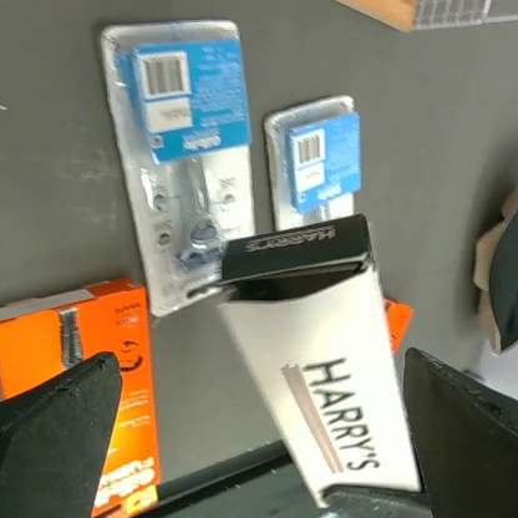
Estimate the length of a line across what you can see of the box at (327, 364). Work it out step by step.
True span ≈ 5.5 cm
Endpoints: (256, 379), (391, 352)
Span in the image = √((391 − 256)² + (379 − 352)²) = 138 px
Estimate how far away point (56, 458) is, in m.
0.104
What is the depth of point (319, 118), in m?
0.403
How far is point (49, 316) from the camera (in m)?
0.296
